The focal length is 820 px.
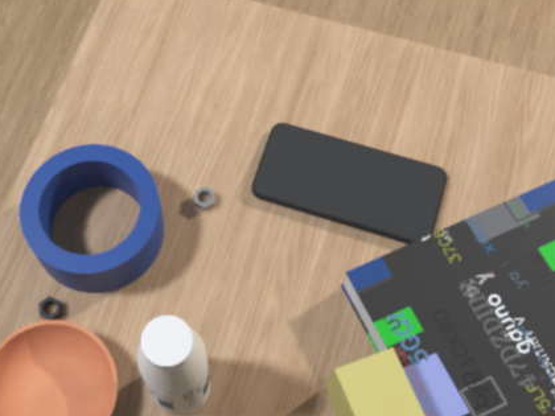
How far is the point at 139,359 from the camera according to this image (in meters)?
0.507

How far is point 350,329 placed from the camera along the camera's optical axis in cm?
62.4

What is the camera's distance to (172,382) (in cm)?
49.8

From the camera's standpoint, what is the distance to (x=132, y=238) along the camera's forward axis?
0.592m

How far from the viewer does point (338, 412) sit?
589 mm

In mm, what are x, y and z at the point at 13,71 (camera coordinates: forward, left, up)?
(1644, 540, 279)

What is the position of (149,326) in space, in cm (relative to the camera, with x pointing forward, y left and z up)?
(47.9, 7.5, -7.0)

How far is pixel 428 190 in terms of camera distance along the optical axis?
2.175ft

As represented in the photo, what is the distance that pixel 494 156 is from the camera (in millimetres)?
687

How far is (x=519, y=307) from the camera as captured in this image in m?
0.605
